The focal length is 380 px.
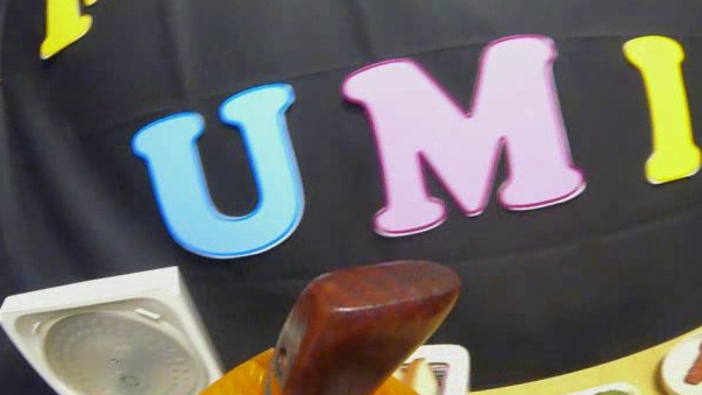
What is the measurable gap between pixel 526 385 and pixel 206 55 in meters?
0.850

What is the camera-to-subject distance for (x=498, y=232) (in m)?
0.556

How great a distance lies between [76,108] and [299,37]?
492 millimetres

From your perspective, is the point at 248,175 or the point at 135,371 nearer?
the point at 135,371

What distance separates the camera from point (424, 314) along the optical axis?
0.067 meters

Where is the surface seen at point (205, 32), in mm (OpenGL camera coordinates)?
(-246, 327, -548)

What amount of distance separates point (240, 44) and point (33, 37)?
0.557 metres

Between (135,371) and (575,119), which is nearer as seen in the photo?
(135,371)

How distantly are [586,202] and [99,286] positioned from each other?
2.216 ft

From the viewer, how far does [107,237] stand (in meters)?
0.627

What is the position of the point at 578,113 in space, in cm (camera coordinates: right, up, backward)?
(37.4, 14.6, -50.6)

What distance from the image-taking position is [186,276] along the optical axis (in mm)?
625

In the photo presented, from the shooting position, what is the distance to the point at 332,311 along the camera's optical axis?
0.064 m

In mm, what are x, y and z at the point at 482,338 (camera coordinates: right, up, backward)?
(239, -281, -585)

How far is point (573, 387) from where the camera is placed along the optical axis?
1.478ft

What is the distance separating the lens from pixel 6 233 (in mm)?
628

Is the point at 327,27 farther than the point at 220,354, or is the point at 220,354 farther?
the point at 220,354

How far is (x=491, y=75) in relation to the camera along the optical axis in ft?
1.693

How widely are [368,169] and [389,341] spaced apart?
505 millimetres

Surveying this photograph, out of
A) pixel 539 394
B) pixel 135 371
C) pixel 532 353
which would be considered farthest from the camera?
pixel 532 353

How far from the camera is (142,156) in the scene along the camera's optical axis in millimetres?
596

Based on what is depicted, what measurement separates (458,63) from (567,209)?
31.5 cm

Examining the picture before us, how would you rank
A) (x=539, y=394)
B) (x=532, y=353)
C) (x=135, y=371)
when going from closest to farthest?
(x=135, y=371), (x=539, y=394), (x=532, y=353)
